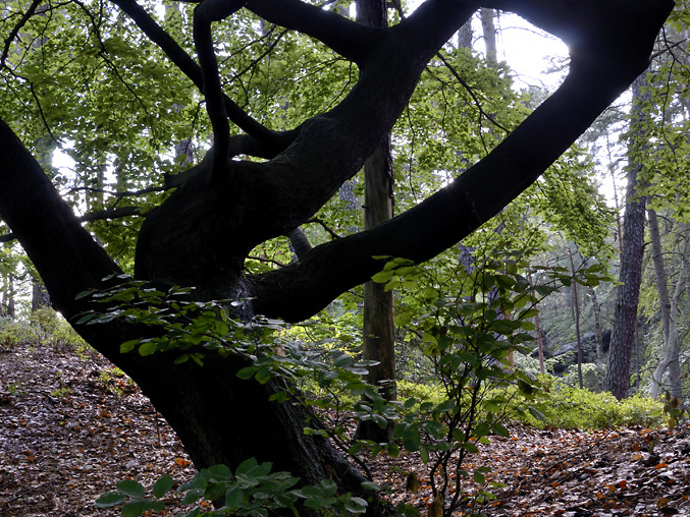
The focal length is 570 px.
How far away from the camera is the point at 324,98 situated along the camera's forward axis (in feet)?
22.8

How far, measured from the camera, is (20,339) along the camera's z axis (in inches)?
431

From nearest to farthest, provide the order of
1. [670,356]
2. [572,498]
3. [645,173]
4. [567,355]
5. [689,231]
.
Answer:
1. [572,498]
2. [645,173]
3. [670,356]
4. [689,231]
5. [567,355]

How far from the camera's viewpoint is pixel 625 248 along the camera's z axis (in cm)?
1171

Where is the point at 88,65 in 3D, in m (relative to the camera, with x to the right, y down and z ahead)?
(-2.49, -1.86, 5.52)

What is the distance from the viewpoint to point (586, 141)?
68.2 ft

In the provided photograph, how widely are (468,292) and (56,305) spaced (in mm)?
2029

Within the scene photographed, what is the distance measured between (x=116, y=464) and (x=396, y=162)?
5.51m

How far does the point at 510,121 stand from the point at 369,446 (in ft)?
18.3

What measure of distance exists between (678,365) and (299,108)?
558 inches

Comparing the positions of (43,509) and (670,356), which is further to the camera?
(670,356)

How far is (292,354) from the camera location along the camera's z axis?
6.33 ft

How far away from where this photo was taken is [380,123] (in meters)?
3.63

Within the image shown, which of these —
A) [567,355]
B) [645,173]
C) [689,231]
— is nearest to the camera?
[645,173]

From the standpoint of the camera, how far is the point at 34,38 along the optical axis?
5846 mm

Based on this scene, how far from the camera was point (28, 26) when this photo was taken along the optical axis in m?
5.92

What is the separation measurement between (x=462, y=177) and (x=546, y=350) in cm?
2676

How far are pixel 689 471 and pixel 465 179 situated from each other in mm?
2331

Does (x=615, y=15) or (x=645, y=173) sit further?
(x=645, y=173)

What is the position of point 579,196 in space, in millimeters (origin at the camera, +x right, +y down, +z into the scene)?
(2721, -708, 6782)

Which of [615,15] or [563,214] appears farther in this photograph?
[563,214]

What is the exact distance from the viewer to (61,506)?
19.5ft

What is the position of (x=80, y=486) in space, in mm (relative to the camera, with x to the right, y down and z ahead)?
(-3120, 2693, 6453)
